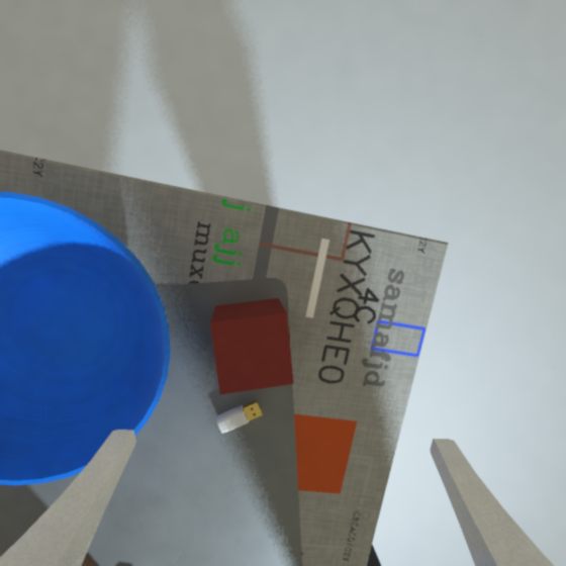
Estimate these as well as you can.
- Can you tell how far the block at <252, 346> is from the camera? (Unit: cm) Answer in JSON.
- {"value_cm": 22.1}
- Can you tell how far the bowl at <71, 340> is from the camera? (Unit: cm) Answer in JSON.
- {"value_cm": 25.0}
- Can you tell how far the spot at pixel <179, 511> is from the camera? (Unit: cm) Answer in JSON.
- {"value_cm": 28.5}
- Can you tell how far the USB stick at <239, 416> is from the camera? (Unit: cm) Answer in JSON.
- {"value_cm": 26.8}
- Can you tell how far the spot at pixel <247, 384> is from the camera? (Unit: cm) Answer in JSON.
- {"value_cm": 22.5}
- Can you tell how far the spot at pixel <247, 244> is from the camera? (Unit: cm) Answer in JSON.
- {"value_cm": 25.9}
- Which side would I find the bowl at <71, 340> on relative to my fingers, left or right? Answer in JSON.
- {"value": "left"}
